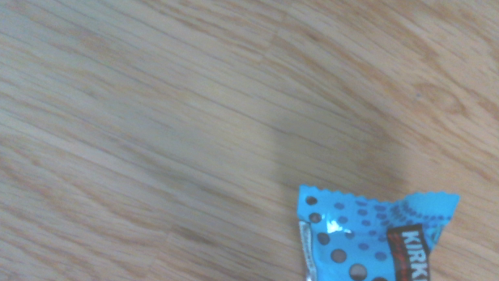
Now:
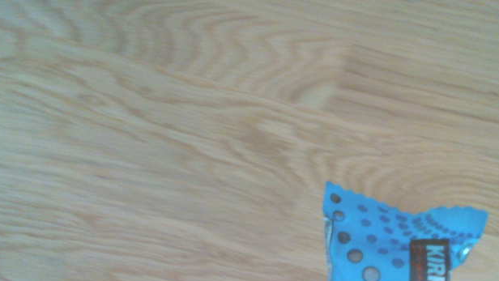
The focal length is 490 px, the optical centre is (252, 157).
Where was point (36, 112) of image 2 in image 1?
[348, 114]
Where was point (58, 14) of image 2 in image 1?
out of view
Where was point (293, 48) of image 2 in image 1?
out of view
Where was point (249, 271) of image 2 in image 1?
out of view
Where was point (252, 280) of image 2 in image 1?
out of view
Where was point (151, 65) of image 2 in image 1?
out of view
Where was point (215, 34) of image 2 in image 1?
out of view
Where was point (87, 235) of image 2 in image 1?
out of view
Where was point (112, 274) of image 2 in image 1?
out of view
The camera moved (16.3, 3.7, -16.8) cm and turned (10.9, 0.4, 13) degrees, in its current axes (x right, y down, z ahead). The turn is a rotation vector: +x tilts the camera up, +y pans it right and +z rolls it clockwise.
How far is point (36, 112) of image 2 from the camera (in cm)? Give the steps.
Match in image 1: (348, 114)
Lens distortion: small
Without the rotation = (348, 114) rotated by (-10.9, -0.4, -13) degrees = (343, 187)
Disparity in x = 343 - 36 = 307 px
Pixels from centre = 343 - 252 = 91 px
Depth = (focal length × move right - pixels from centre × move ahead) / disparity = (490 × 16.3 - 91 × (-16.8)) / 307 = (7987 - (-1528.8)) / 307 = 9515.8 / 307 = 31.0 cm
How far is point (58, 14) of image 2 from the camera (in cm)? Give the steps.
Match in image 1: out of view, so can't triangulate
Depth by eye ≈ 32.4 cm
